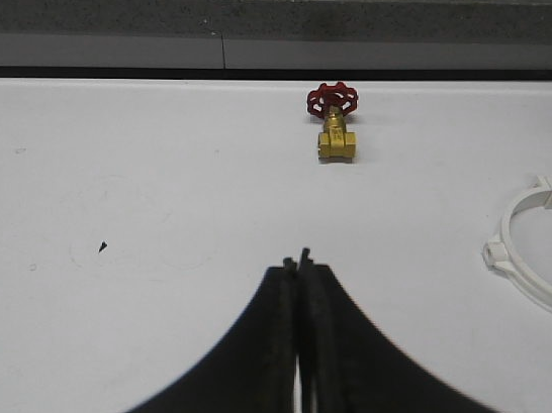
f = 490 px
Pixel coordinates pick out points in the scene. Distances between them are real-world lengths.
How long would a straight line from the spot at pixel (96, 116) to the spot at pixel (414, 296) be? 357 mm
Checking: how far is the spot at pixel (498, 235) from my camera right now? 402 mm
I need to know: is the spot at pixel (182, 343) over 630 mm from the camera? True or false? false
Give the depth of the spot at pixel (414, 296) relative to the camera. 375 mm
